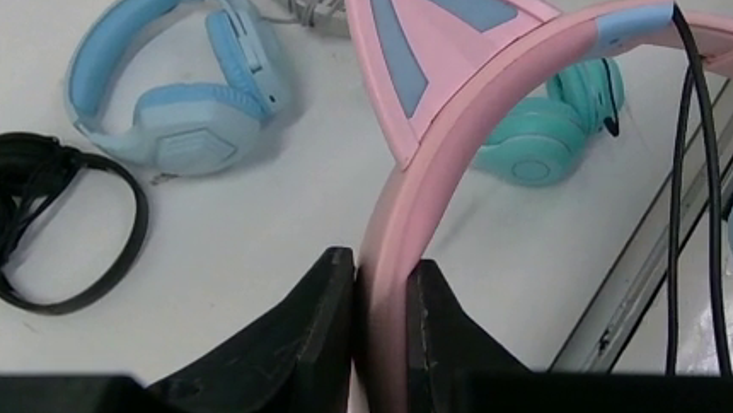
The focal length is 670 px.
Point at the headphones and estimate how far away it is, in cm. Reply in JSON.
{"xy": [190, 127], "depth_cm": 55.1}
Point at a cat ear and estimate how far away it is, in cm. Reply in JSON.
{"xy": [432, 16], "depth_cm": 14.1}
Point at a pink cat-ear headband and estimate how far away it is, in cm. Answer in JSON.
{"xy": [454, 45], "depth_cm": 14.0}
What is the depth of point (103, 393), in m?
0.037
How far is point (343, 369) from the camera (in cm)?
12.1
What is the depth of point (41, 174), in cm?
59.0
